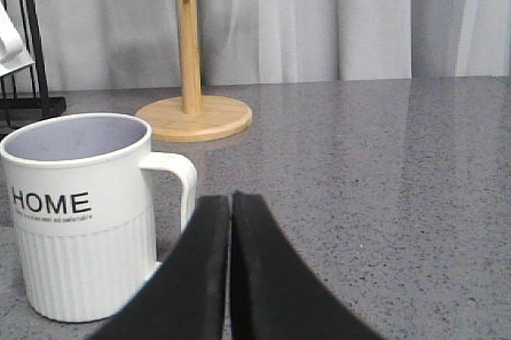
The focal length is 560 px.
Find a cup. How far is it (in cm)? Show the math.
Pixel: (79, 192)
Opposite edges: (16, 230), (194, 195)
Size in pixels = sqrt((194 - 16)**2 + (230 - 195)**2) = 181 px
Actual size ~ 9.3 cm
Depth = focal length * actual size / size in pixels = 560 * 9.3 / 181 = 28.8 cm
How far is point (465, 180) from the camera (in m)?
0.464
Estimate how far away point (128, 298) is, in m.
0.316
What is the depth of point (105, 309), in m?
0.309
